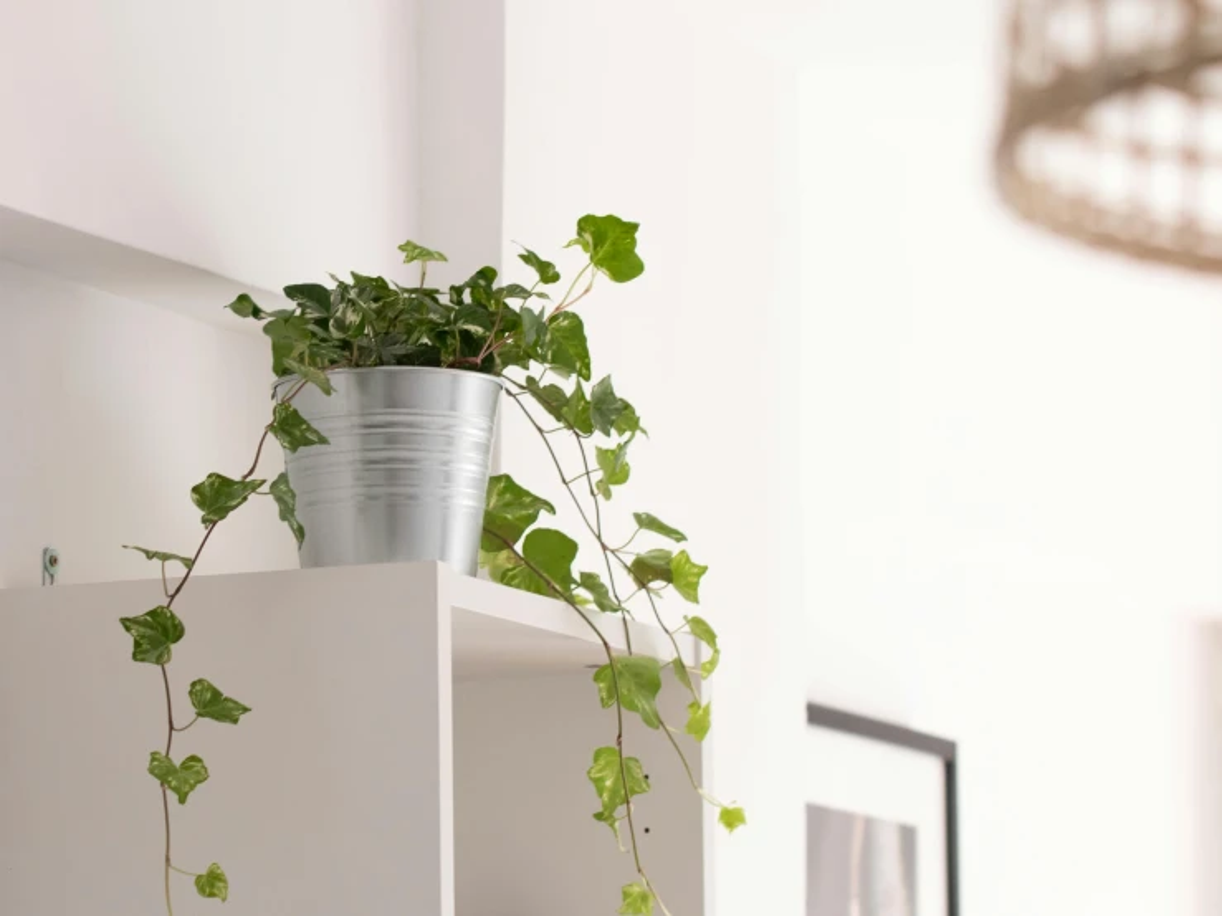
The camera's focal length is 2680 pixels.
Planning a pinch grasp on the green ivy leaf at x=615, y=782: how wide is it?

0.04 m

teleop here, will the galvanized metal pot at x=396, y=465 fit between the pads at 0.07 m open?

nope

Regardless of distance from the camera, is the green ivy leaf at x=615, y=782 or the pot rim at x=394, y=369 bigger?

the pot rim

